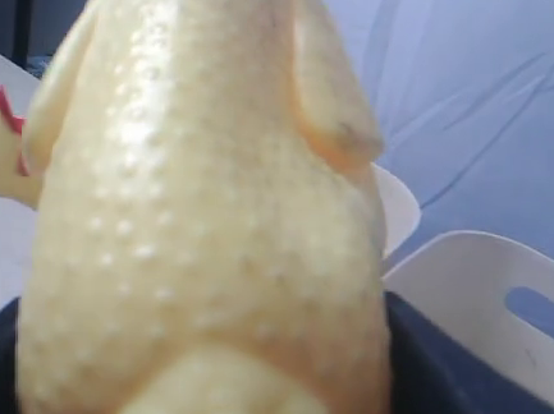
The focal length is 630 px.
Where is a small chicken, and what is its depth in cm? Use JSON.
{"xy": [201, 350], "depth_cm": 7.9}
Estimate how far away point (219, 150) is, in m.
0.09
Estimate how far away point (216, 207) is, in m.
0.09
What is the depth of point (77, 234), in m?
0.09
